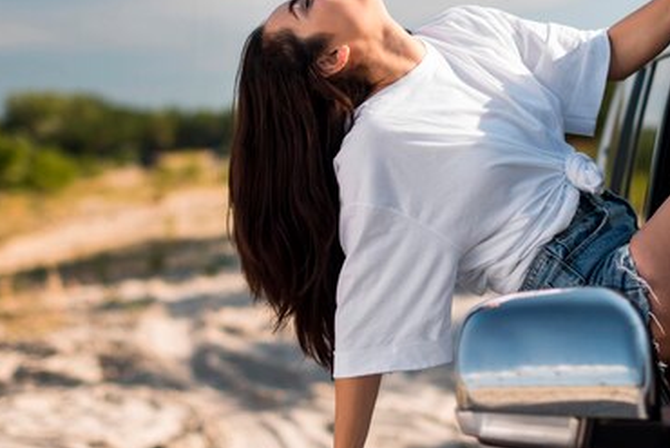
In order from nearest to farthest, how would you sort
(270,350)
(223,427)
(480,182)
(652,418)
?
(652,418)
(480,182)
(223,427)
(270,350)

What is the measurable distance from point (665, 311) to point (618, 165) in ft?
5.06

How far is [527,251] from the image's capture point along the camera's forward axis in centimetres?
275

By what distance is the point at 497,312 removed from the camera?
1874 mm

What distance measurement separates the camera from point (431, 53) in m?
3.08

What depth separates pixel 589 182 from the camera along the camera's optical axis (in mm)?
2859

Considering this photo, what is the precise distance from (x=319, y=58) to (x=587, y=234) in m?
0.62

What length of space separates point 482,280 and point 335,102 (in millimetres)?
449

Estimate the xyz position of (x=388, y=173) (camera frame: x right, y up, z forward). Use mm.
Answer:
(91, 87, 2744)

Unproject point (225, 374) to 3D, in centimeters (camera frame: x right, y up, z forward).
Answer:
(-63, -87, 928)

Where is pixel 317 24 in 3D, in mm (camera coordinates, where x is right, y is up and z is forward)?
(-32, 374, 3011)

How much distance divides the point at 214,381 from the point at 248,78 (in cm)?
613

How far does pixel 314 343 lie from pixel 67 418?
5108mm

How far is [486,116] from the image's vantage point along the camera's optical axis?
2912mm

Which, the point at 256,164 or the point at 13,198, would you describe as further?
the point at 13,198

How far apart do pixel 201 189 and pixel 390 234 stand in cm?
3103

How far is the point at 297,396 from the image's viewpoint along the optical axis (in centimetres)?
866

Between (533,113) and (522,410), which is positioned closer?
(522,410)

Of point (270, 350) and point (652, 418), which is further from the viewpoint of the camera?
point (270, 350)

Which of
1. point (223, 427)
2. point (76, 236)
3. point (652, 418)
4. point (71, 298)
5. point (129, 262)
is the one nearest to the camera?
point (652, 418)

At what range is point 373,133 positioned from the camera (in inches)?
110

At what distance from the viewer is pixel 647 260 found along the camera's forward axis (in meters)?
2.55

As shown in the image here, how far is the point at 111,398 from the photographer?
8.47 meters
